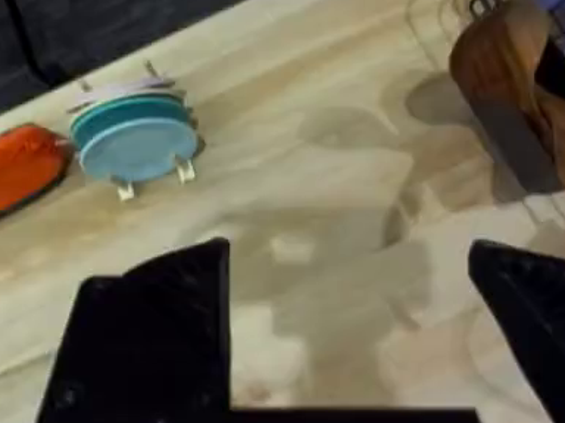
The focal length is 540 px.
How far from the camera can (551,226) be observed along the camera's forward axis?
1.862 ft

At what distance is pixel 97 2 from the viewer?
5.200 ft

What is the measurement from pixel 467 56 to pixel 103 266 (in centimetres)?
40.0

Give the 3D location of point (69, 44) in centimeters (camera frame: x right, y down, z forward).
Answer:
(-63.9, -50.3, 156.6)

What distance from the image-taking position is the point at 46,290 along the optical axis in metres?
0.56

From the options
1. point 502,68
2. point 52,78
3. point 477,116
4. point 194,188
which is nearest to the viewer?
point 502,68

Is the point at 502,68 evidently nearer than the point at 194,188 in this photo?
Yes

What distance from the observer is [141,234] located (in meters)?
0.57

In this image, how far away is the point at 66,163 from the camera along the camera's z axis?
58.1cm

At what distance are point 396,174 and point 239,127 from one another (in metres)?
0.17

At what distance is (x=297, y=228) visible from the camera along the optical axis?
56.8 centimetres

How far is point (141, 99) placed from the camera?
472 mm

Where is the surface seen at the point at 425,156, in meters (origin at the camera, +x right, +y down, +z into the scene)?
(0.149, -0.058, 0.580)

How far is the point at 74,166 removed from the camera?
58.1 centimetres

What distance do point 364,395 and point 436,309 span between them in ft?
0.37

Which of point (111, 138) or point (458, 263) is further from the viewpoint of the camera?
point (458, 263)

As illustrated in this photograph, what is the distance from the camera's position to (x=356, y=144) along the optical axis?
0.58 m

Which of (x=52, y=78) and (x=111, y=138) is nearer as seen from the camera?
(x=111, y=138)

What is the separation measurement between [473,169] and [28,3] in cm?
151.8

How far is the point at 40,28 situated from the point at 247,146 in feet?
4.27

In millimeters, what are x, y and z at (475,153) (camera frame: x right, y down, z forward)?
(199, -60, 580)

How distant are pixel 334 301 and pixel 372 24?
307 mm

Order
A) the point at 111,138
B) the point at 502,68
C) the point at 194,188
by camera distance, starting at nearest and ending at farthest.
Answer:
the point at 502,68, the point at 111,138, the point at 194,188
